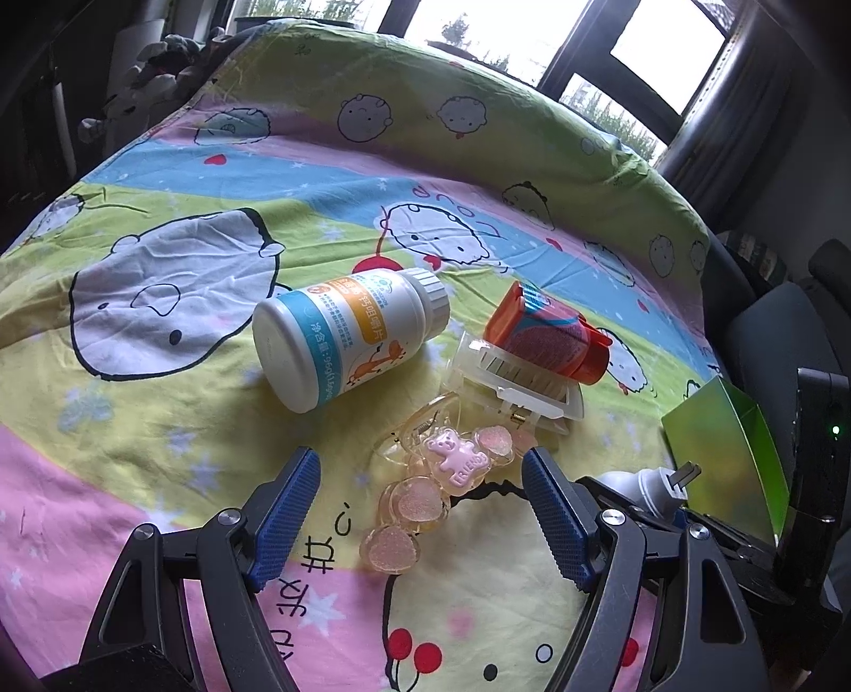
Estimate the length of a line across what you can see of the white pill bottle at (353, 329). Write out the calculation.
Actual size: about 4.7 cm
Opposite edges: (337, 278), (370, 378)
Size in pixels = sqrt((370 - 337)^2 + (378 - 278)^2) = 105 px
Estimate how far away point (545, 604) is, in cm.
12.2
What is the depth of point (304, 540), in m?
0.113
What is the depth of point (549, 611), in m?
0.120
